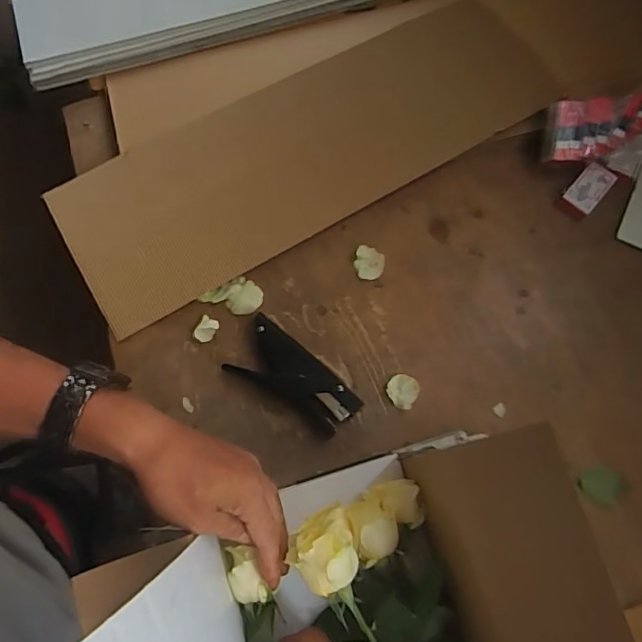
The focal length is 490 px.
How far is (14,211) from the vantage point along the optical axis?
1.362m

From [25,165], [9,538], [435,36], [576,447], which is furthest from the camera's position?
[25,165]

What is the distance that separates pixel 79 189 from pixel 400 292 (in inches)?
15.86

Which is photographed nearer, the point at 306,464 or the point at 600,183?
the point at 306,464

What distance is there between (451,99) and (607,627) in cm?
58.3

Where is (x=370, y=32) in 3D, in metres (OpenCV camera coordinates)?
(0.068, -0.390, 0.661)

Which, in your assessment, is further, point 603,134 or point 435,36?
point 435,36

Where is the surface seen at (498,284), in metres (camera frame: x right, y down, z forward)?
(0.210, -0.043, 0.581)

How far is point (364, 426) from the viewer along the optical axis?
530 millimetres

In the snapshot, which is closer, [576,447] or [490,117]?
[576,447]

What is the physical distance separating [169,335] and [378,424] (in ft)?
0.832

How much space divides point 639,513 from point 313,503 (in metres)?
0.343

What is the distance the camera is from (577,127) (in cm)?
59.1

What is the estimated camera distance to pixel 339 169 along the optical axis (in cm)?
59.5

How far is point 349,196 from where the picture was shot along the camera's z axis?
58.9 cm

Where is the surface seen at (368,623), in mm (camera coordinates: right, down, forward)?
(36, 230, 371)

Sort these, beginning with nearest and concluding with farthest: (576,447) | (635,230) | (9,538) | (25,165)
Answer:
(9,538), (576,447), (635,230), (25,165)

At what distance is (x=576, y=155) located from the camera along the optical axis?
0.598 meters

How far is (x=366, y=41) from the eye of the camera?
65.5 centimetres

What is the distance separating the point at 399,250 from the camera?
593 millimetres

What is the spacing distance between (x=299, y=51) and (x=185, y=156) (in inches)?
8.98

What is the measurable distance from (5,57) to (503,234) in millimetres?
1603

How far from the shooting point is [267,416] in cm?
53.6
